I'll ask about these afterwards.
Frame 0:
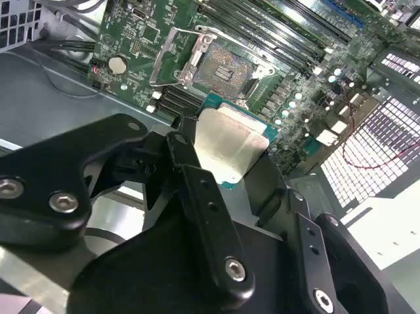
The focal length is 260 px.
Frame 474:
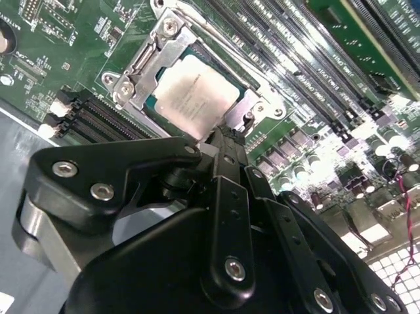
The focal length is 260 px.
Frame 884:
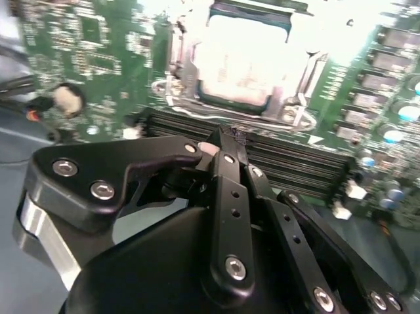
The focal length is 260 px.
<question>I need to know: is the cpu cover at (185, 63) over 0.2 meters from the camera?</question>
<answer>no</answer>
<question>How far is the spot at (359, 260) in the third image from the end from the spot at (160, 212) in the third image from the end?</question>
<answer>around 0.074 meters</answer>
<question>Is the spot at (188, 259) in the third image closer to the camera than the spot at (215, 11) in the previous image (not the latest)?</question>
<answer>yes</answer>
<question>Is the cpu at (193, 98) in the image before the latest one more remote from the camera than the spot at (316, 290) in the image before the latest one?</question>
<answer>yes</answer>
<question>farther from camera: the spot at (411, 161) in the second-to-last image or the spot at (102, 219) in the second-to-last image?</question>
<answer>the spot at (411, 161) in the second-to-last image</answer>
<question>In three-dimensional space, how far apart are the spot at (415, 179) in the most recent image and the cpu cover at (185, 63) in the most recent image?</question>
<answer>around 0.160 meters</answer>
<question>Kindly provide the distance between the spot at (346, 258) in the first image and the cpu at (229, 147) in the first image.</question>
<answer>around 0.077 meters</answer>
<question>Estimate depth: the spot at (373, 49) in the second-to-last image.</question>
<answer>around 0.116 meters</answer>
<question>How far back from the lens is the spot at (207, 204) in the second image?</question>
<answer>around 0.090 meters</answer>
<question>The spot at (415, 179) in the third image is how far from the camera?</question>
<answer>around 0.163 meters</answer>
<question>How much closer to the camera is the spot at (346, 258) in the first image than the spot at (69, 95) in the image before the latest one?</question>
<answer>0.058 meters</answer>
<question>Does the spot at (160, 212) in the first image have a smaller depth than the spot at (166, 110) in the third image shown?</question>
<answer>yes</answer>
